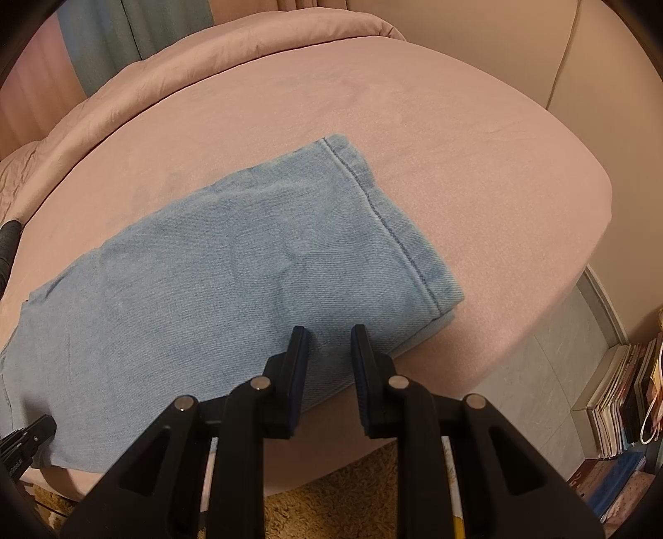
### Give me the range from the camera to the stitched hem located at (394, 236). (in millimeters) No need to be exact. Answer in JSON.
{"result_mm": 137}

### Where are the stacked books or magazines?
They are stacked on the floor at the right, next to the wall.

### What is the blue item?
It is a folded denim garment, probably a pair of jeans.

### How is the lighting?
Soft, warm and a bit dim

### Work out how far the spot at pixel (241, 220) is from the camera's viewpoint. (in millimeters) No need to be exact. Answer in JSON.
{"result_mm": 154}

